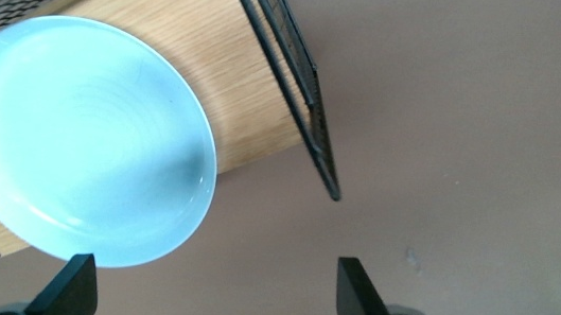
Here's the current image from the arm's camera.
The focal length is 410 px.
Input: What horizontal-and-vertical displacement aligns the gripper with the light blue plate at (83, 140)? Give it in inches. Leave out the unit. Count right and down as positive.
Output: [-4.2, -1.1]
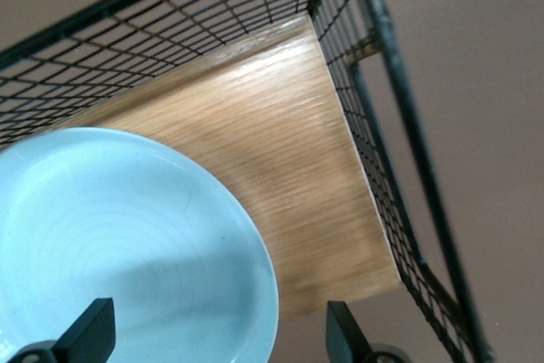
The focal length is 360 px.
Input: What horizontal-and-vertical displacement aligns the gripper with the light blue plate at (80, 215)? Give it in inches. Leave out the unit. Positive means right and down.
Output: [-3.3, -1.4]
